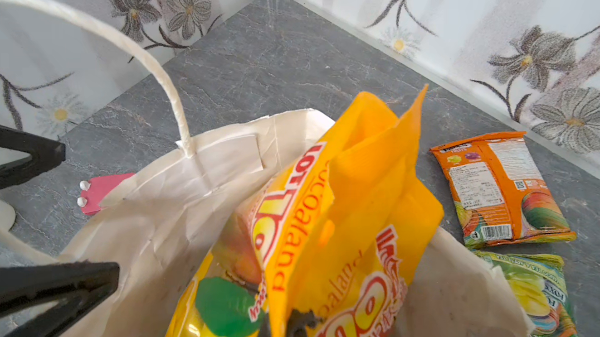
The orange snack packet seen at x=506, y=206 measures 12 cm across.
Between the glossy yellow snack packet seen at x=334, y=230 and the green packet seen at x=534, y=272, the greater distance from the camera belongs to the green packet.
